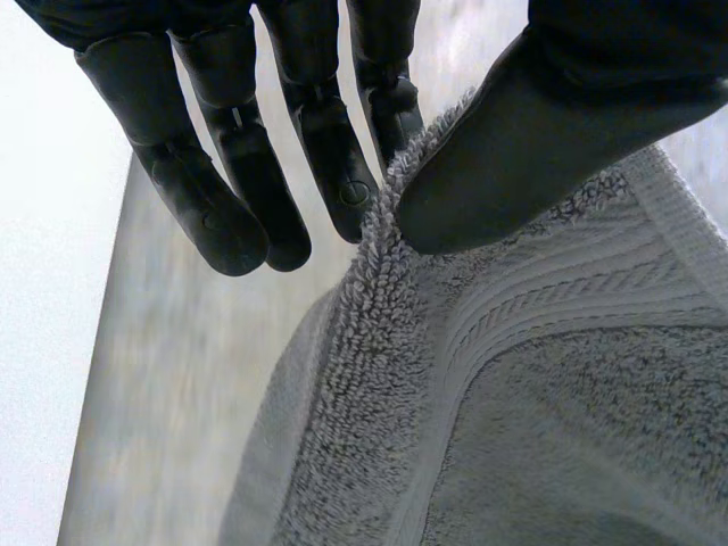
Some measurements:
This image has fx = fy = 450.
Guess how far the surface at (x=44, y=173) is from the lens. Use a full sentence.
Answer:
The distance between the lens and the surface at (x=44, y=173) is 43.8cm.
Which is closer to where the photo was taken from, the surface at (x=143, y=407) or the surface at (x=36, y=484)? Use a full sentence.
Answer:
Looking at the surface at (x=143, y=407) and the surface at (x=36, y=484), the camera sits closer to the surface at (x=36, y=484).
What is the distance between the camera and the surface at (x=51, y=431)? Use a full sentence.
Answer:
The camera is separated from the surface at (x=51, y=431) by 44.7cm.
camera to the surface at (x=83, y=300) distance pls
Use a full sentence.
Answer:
The surface at (x=83, y=300) lies at roughly 48.9cm from the camera.
